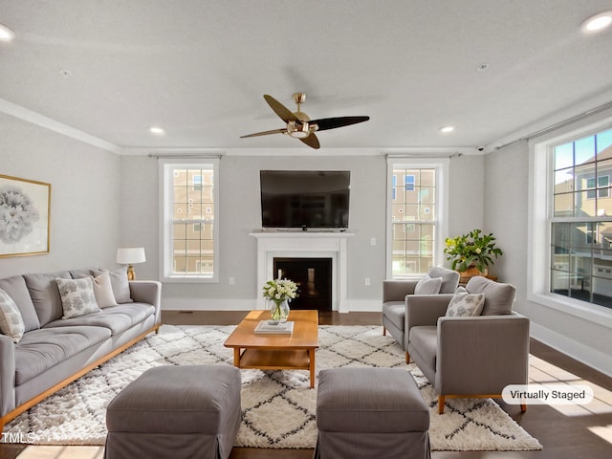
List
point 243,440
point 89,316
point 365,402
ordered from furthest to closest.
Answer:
point 89,316 > point 243,440 > point 365,402

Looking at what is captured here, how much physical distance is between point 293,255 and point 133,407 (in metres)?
3.63

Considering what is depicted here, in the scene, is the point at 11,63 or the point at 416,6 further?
the point at 11,63

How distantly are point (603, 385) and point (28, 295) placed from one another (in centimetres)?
509

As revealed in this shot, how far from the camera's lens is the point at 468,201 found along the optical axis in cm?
515

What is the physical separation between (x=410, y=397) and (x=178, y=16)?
8.45ft

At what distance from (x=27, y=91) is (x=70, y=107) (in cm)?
42

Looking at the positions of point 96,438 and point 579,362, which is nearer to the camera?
point 96,438

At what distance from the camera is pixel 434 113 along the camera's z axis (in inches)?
140

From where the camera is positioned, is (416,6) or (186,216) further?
(186,216)

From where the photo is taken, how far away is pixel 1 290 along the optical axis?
262 cm

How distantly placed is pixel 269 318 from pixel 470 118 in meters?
3.22

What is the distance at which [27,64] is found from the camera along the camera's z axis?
8.26 ft

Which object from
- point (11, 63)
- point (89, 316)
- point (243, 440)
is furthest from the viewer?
point (89, 316)

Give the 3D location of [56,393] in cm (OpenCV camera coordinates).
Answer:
(-199, 131, 255)

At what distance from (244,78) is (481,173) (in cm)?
414

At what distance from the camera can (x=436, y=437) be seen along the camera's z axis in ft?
6.68

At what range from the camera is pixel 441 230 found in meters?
5.16

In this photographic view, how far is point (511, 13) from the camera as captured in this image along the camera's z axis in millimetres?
1888

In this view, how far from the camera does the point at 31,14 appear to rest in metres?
1.93

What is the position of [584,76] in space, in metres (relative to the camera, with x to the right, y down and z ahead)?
(2.33, -1.27, 2.67)

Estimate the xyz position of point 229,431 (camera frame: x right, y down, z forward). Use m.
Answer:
(-0.43, 1.16, 1.83)

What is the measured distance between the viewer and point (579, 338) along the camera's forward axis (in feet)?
10.9
